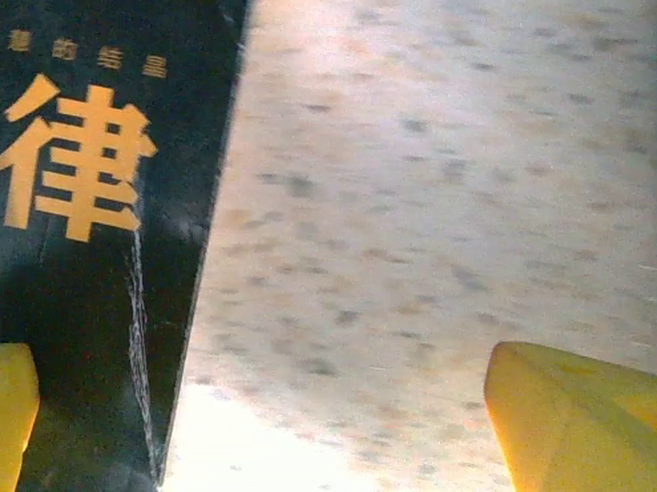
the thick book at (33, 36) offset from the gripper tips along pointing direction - 28mm
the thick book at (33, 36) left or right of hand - left
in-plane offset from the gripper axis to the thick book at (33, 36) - left 41mm, then up 54mm
